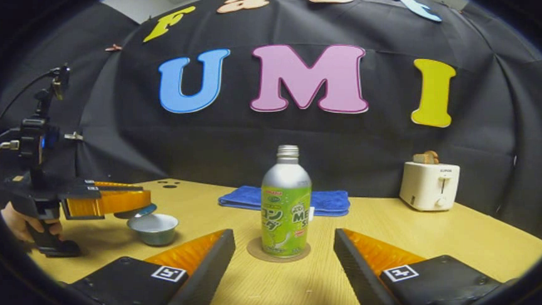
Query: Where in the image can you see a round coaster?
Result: x=283, y=259
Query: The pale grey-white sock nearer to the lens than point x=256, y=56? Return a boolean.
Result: pale grey-white sock not found
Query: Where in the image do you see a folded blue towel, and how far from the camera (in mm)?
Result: x=245, y=198, 508mm
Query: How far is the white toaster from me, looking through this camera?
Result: 352mm
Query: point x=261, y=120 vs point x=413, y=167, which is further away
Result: point x=261, y=120
